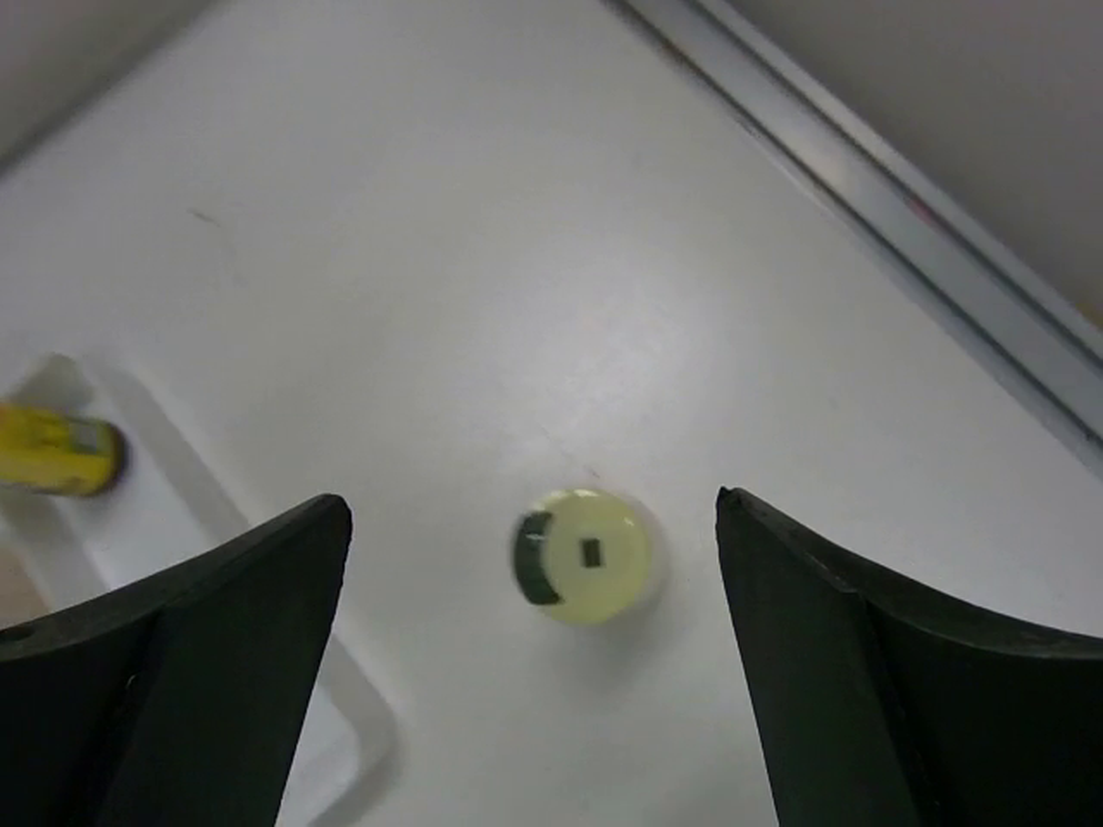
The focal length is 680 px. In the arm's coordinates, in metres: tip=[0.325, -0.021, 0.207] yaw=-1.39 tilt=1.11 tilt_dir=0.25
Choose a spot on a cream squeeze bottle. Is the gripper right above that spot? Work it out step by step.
Cream squeeze bottle: at (588, 555)
Spot straight below the gripper: (577, 530)
Error right in the picture ≈ 0.002 m
Error up in the picture ≈ -0.009 m
Picture right, in the arm's axes = (cos(yaw), sin(yaw)) = (cos(-1.39), sin(-1.39)) = (0.180, -0.984)
Picture up, in the arm's axes = (-sin(yaw), cos(yaw)) = (0.984, 0.180)
Move = error right * picture right + error up * picture up = 0.002 * (0.180, -0.984) + (-0.009) * (0.984, 0.180) = (-0.008, -0.004) m
New position = tip + move = (0.325, -0.021) + (-0.008, -0.004) = (0.317, -0.025) m
Distance to move = sqrt((-0.008)^2 + (-0.004)^2) = 0.009 m
Lined up (within 0.02 m)? 0.009 < 0.02, so yes
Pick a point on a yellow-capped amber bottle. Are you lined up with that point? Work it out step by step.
Yellow-capped amber bottle: at (61, 452)
Spot straight below the gripper: (577, 530)
Error right in the picture ≈ -0.261 m
Error up in the picture ≈ 0.048 m
Picture right, in the arm's axes = (cos(yaw), sin(yaw)) = (cos(-1.39), sin(-1.39)) = (0.180, -0.984)
Picture up, in the arm's axes = (-sin(yaw), cos(yaw)) = (0.984, 0.180)
Move = error right * picture right + error up * picture up = -0.261 * (0.180, -0.984) + 0.048 * (0.984, 0.180) = (0.000, 0.265) m
New position = tip + move = (0.325, -0.021) + (0.000, 0.265) = (0.325, 0.244) m
Distance to move = sqrt(0.000^2 + 0.265^2) = 0.265 m
Lined up (within 0.02 m)? 0.265 >= 0.02, so no
